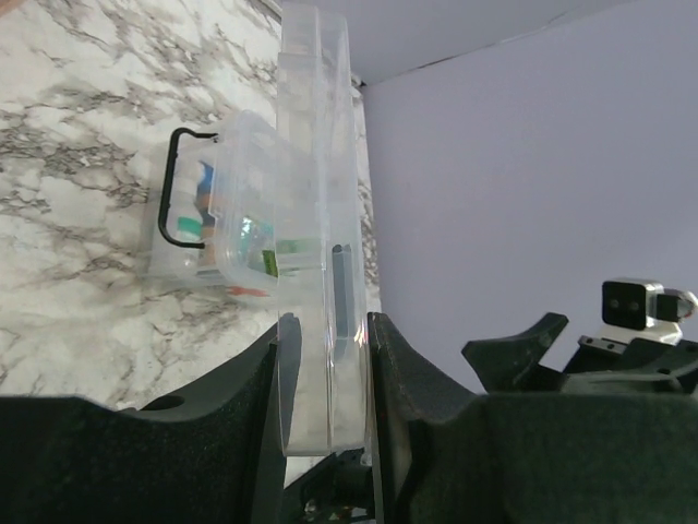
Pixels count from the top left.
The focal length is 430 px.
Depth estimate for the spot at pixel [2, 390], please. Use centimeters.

It's about 30.8 cm away.

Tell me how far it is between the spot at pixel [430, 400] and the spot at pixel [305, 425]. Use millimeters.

My estimate is 44 mm.

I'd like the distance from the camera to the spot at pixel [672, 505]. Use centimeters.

The camera is 2.9 cm from the spot at pixel [672, 505].

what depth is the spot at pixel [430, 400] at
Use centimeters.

Its depth is about 7.4 cm.

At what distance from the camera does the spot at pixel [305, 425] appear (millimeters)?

It's roughly 107 mm from the lens.

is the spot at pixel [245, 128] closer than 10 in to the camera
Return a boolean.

false

